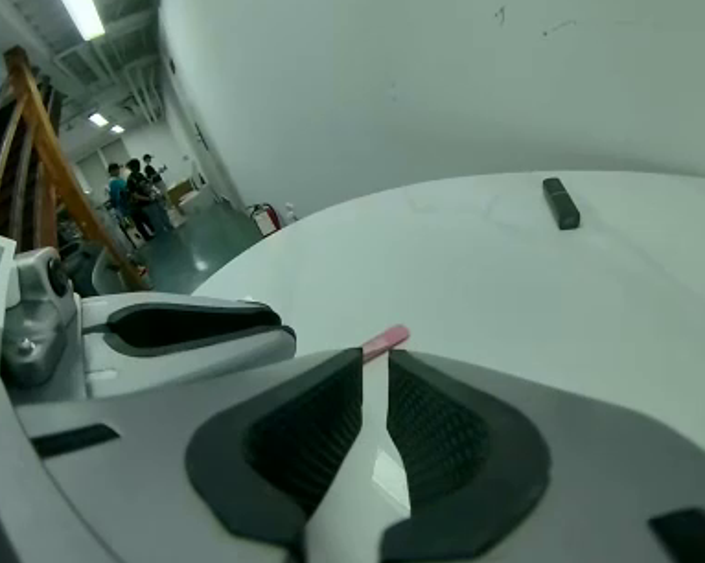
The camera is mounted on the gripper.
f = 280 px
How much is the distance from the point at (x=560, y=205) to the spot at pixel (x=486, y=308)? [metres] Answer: It comes to 0.134 m.
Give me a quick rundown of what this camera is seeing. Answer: A gripper with dark textured finger pads is over a rounded white table, with a small pinkish item near its tips and a dark oblong object farther back. Another gripper-like part is at the left. Behind the table there's a pale wall, and a few people are standing in the room in the background.
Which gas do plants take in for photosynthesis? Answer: Carbon dioxide
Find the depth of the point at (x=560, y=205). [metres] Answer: Estimated at 0.219 m.
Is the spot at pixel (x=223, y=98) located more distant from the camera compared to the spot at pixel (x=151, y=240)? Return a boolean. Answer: False
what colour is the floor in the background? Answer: Dark grey-green
